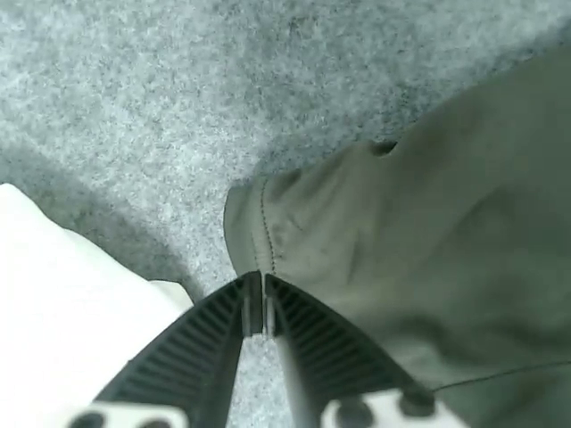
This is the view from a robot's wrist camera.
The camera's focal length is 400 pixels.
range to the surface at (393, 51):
16.4 cm
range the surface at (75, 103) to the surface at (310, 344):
14.6 cm
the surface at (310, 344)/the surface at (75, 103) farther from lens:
the surface at (75, 103)
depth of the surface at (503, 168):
16.8 cm
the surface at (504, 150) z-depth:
16.9 cm
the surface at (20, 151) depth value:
18.1 cm
